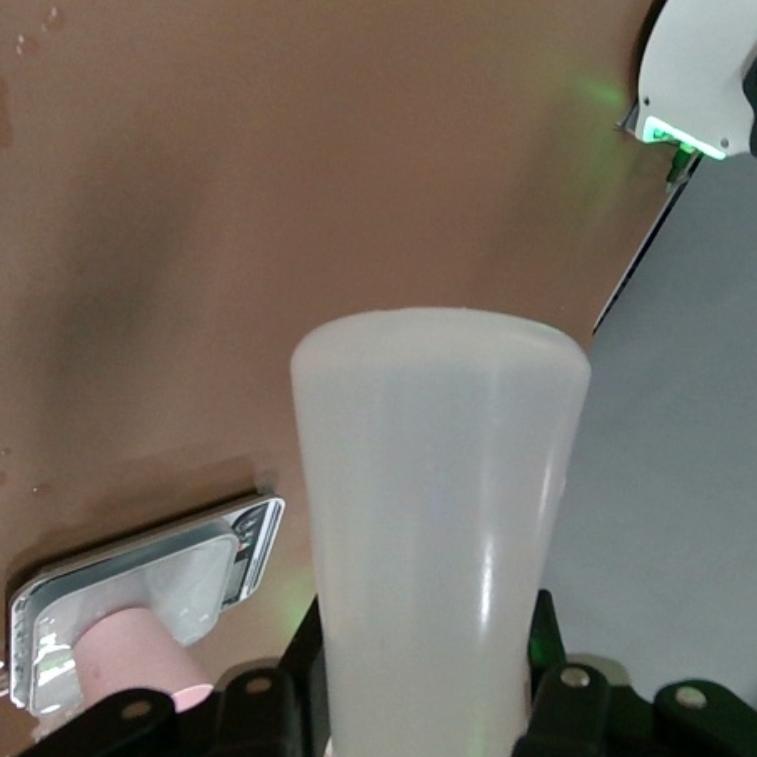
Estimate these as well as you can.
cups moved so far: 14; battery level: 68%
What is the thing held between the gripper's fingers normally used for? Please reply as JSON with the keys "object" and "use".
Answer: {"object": "cup", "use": "holding drinks"}
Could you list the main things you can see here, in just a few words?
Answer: Translucent white cup, pink cup, metal tray, black gripper fingers, brown tabletop
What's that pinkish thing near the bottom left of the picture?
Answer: It's a pink cup lying in a shiny metal tray.
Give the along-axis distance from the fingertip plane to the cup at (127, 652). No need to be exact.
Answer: About 257 millimetres
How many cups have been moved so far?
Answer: 14 cups
